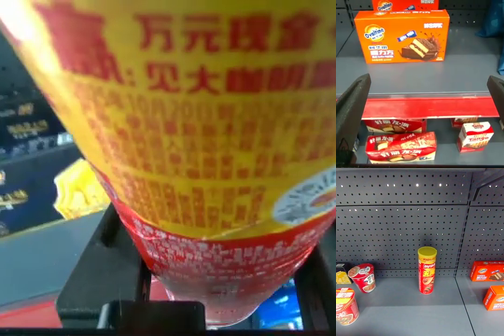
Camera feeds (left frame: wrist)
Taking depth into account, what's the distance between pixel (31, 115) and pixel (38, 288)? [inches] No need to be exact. Approximately 10 in.
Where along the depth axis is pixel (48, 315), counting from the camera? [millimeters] Roughly 314 mm from the viewpoint.
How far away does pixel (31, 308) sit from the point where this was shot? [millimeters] Approximately 311 mm.
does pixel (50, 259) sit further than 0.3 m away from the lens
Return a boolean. True
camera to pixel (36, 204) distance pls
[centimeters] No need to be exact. 37 cm or so.
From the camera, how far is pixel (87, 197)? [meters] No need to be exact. 0.38 m.
